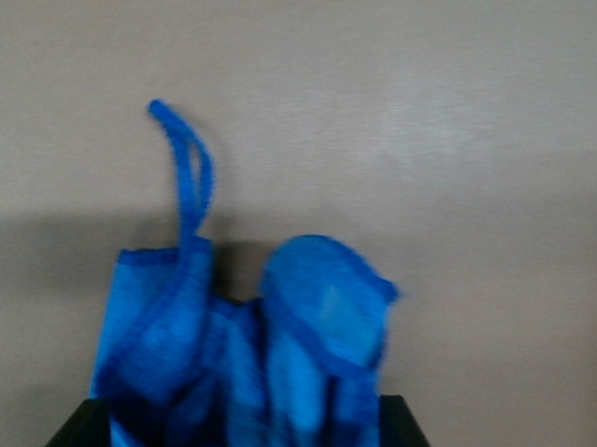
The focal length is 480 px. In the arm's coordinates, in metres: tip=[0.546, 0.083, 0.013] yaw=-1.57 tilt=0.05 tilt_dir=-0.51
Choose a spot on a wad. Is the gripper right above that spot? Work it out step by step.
Wad: pixel (249, 380)
Spot straight below the gripper: (244, 407)
Offset right in the picture ≈ 0.002 m
Offset up in the picture ≈ 0.018 m
Picture right, in the arm's axes = (cos(yaw), sin(yaw)) = (cos(-1.57), sin(-1.57)) = (0.001, -1.000)
Picture up, in the arm's axes = (-sin(yaw), cos(yaw)) = (1.000, 0.001)
Move = offset right × picture right + offset up × picture up = 0.002 × (0.001, -1.000) + 0.018 × (1.000, 0.001) = (0.018, -0.002) m
Target = tip + move = (0.546, 0.083) + (0.018, -0.002) = (0.564, 0.081) m
Length of the move = √(0.018² + (-0.002)²) = 0.018 m
Lined up (within 0.02 m)? 0.018 < 0.02, so yes
